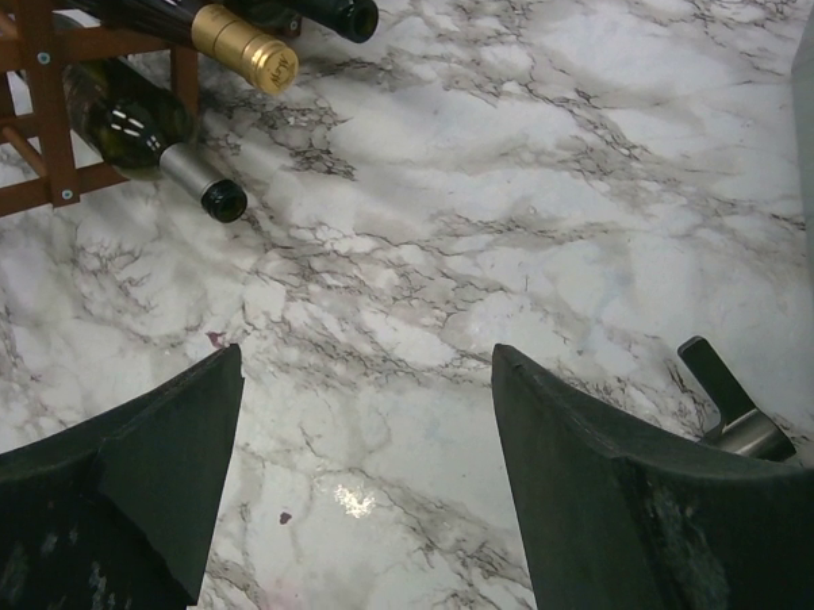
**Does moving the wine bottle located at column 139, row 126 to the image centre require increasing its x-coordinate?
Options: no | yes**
yes

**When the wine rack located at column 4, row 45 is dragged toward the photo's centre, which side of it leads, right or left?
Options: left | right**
right

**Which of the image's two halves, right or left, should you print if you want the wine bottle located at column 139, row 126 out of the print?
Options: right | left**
right

